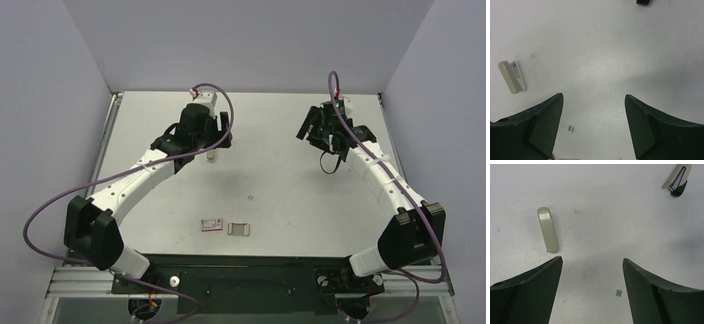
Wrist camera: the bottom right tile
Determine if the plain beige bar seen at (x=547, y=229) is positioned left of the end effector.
Yes
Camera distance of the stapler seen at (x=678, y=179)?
About 421 millimetres
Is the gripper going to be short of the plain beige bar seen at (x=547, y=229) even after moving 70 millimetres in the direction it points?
Yes
